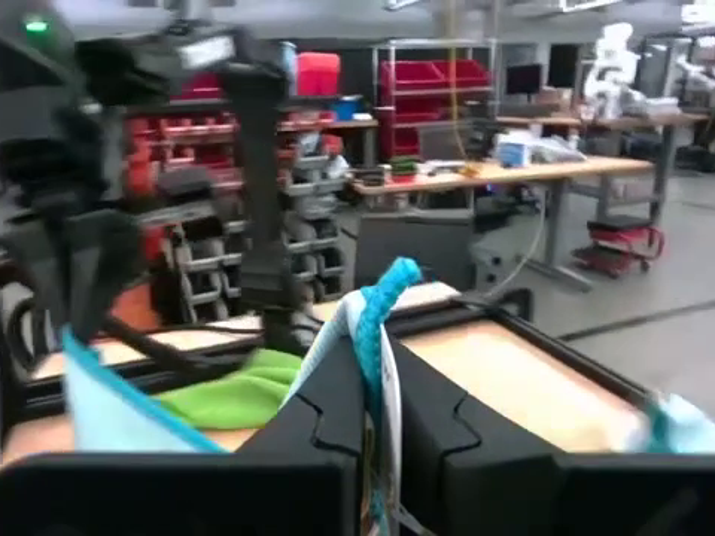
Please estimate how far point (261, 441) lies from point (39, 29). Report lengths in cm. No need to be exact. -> about 33 centimetres
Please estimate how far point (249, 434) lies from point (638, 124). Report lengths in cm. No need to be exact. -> about 360 centimetres
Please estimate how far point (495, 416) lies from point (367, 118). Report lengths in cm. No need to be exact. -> about 458 centimetres
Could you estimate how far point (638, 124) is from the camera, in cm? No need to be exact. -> about 334 centimetres
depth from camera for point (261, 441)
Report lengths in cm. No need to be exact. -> about 6 centimetres
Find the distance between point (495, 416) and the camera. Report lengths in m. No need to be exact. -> about 0.07 metres
